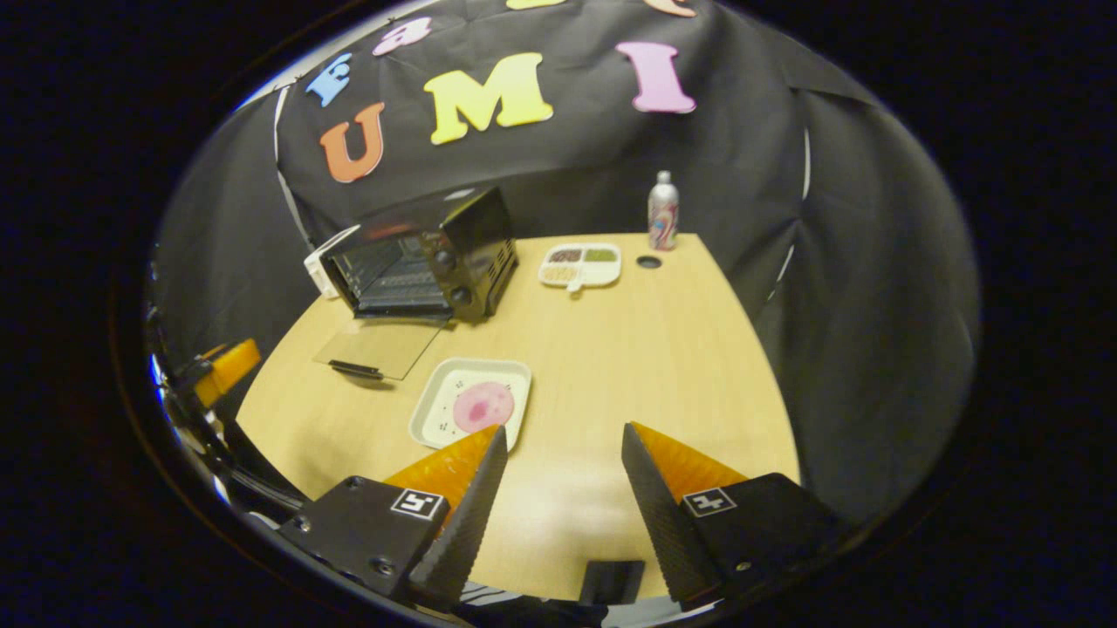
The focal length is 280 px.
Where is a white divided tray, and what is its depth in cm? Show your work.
Position in the image: (572, 269)
Endpoints: (539, 267), (620, 267)
Span in the image = 620 - 539 = 81 px
Real span: about 16.3 cm
Depth = focal length * real span / span in the image = 280 * 16.3 / 81 = 56.3 cm
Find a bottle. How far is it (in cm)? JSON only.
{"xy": [665, 194], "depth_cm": 49.3}
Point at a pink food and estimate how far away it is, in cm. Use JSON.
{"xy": [483, 406], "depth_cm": 33.2}
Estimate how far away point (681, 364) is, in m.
0.342
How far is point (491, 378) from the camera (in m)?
0.372
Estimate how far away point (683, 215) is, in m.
0.700
